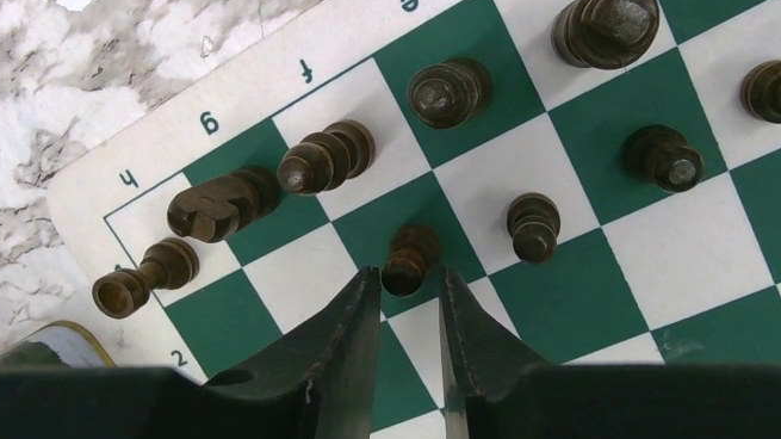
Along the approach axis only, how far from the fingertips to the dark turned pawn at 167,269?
Depth-wise, along the approach, the dark turned pawn at 167,269 lies in front of the fingers by 1.2 centimetres.

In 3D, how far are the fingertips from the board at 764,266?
Straight-line range from the fingertips to the board: 10.1 centimetres.

